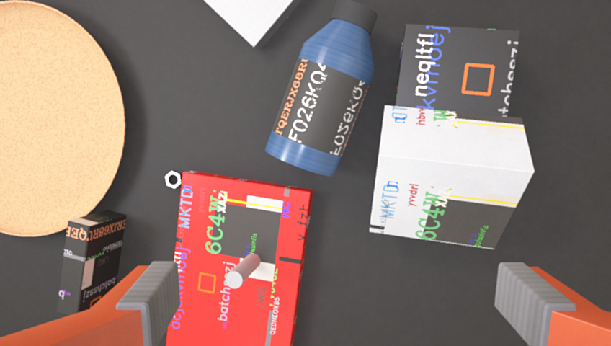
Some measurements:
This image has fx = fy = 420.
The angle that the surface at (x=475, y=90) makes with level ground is 0°.
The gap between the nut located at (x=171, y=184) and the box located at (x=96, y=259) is 5.0 cm.
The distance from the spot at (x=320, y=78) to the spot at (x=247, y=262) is 14.3 cm.
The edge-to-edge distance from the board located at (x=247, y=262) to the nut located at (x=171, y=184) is 0.5 cm.
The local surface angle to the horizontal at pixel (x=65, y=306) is 0°.
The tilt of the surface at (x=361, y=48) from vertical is 40°.
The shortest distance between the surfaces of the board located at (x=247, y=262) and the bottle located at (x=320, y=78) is 2.0 cm.
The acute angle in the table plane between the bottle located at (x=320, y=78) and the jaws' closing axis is 69°.
